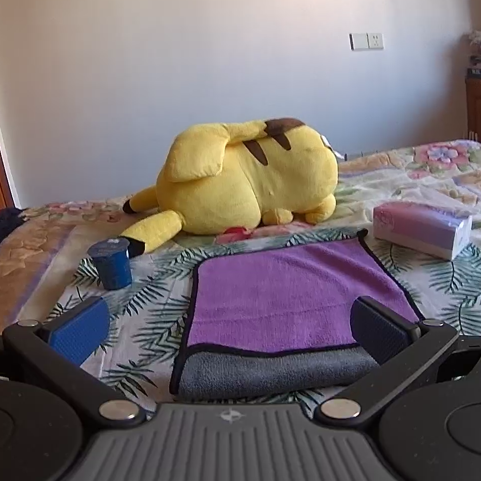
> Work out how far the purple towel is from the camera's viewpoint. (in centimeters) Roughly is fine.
48
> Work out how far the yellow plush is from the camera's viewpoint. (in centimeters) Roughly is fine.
75
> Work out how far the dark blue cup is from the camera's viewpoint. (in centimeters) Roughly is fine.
54
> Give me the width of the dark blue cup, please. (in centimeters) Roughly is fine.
6
